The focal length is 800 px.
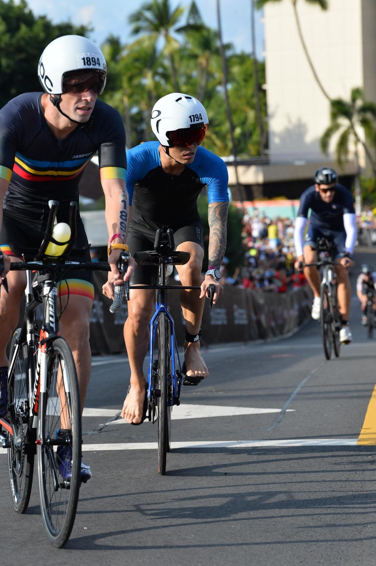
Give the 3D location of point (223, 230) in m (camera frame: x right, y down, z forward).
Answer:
(0.24, -0.35, 5.28)

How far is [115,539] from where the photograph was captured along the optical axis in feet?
11.5

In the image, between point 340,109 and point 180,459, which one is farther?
point 340,109

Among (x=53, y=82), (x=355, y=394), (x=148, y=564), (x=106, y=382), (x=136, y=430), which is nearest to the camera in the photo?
(x=148, y=564)

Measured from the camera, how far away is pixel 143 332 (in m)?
5.22

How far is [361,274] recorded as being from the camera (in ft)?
70.8

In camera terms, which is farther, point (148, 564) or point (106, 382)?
point (106, 382)

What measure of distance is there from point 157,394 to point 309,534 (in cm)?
150

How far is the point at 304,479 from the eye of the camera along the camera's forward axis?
4387mm

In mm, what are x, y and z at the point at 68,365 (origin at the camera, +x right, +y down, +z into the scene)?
(-503, 348, 3344)

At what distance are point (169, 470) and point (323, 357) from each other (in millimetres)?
7424

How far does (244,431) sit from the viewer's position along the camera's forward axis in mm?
5828

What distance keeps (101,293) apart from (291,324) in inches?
579

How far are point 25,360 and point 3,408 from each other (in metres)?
0.40

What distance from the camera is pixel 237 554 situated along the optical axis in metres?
3.27

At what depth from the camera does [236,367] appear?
34.6 feet

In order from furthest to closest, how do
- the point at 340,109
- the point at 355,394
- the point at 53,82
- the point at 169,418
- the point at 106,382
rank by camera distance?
the point at 340,109, the point at 106,382, the point at 355,394, the point at 169,418, the point at 53,82

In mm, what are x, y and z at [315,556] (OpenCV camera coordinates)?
(517, 1106, 3227)

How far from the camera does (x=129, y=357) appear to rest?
533 cm

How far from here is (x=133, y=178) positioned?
204 inches

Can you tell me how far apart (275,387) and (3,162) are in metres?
5.15

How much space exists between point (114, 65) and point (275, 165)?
17.8m

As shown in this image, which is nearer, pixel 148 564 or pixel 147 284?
pixel 148 564
